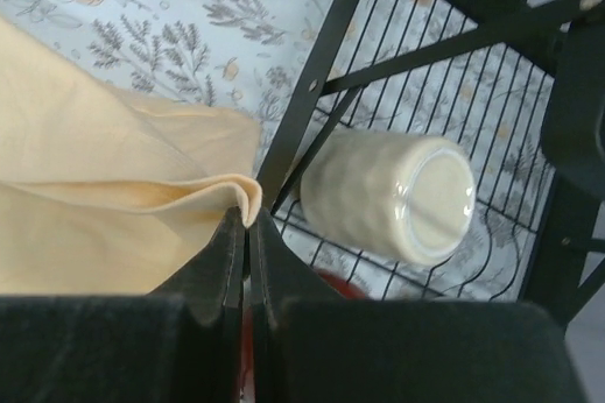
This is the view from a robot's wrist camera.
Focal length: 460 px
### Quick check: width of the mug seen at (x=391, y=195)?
7.7cm

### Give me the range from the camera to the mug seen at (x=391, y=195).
26.8cm

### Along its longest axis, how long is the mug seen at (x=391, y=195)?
11.3cm

